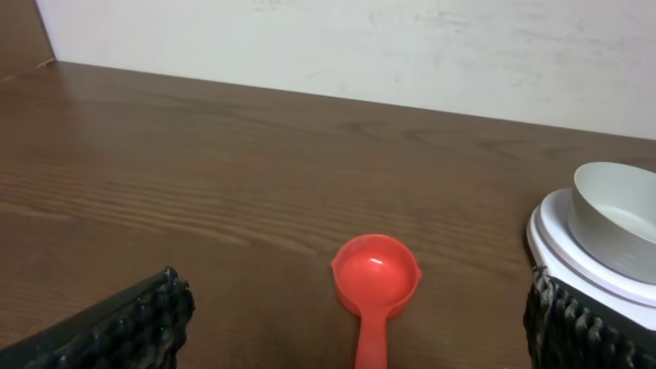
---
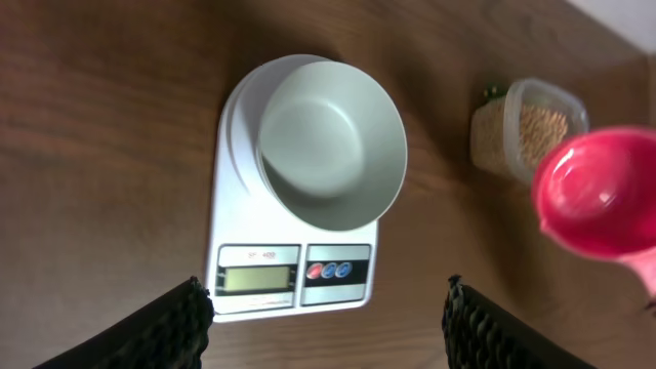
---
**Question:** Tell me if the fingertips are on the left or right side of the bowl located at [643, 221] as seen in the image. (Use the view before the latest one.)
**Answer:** left

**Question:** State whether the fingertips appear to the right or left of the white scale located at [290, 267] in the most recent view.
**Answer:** right

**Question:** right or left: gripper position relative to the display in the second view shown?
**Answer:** right

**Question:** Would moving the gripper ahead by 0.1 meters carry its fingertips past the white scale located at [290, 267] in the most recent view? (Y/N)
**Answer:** N

